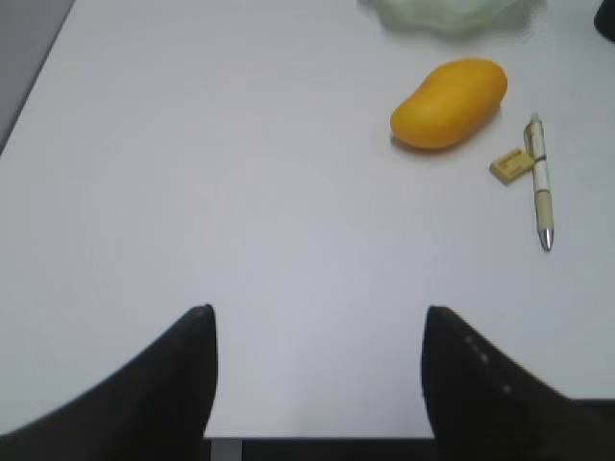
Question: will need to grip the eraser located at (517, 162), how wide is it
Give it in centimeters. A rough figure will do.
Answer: Roughly 2 cm.

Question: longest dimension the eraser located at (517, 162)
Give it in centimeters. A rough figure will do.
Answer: around 3 cm

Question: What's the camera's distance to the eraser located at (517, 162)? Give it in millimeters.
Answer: Depth: 409 mm.

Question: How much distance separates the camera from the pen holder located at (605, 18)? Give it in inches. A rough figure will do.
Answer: It's roughly 20 in from the lens.

